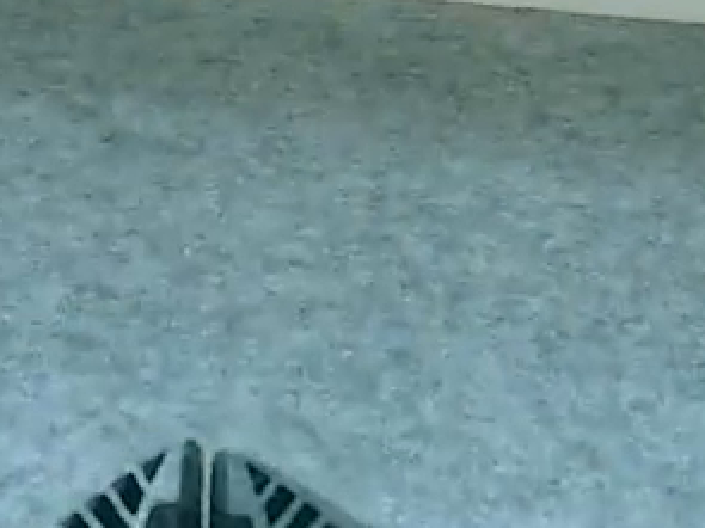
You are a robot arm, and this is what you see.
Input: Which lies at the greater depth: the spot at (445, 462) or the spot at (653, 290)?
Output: Looks like the spot at (653, 290).
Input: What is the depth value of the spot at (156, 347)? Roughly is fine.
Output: Close to 0.29m.
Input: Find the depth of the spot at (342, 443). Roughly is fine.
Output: The spot at (342, 443) sits about 0.27m away.
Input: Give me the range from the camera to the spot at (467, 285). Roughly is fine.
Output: Roughly 0.32m from the viewpoint.
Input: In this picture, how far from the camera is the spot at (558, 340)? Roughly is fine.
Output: The camera is 0.30m from the spot at (558, 340).
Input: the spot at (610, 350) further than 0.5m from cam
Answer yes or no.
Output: No.
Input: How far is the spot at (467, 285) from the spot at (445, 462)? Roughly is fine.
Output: Roughly 0.07m.
